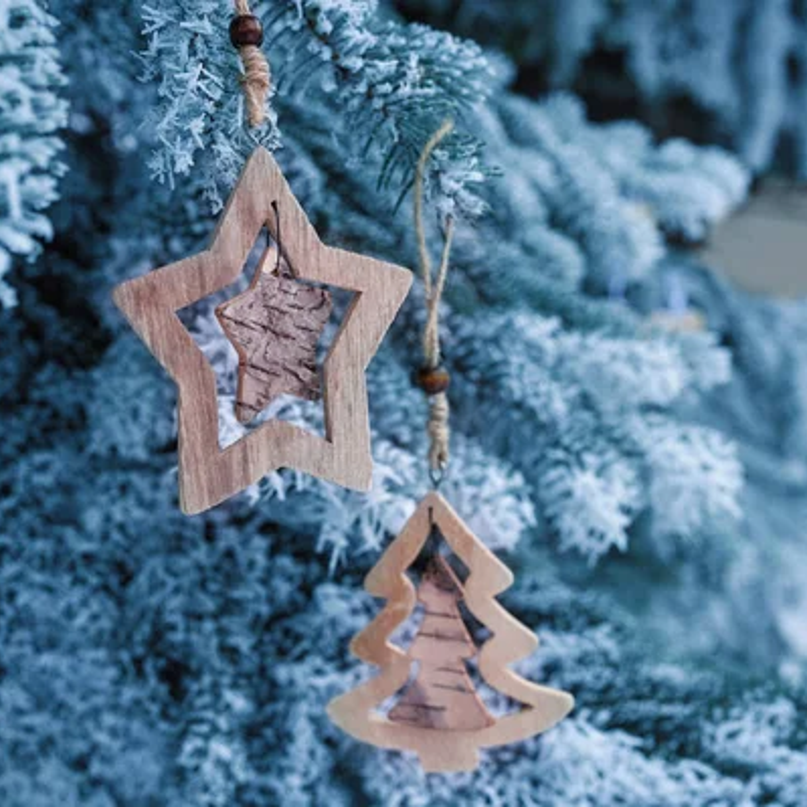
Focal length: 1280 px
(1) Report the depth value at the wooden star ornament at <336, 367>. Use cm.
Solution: ~34.0 cm
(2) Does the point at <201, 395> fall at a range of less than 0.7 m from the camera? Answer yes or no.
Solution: Yes
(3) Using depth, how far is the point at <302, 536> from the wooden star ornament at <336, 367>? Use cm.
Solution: ~9.3 cm
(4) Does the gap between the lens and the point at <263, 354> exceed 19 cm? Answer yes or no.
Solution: Yes
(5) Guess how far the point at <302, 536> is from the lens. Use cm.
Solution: ~41.6 cm
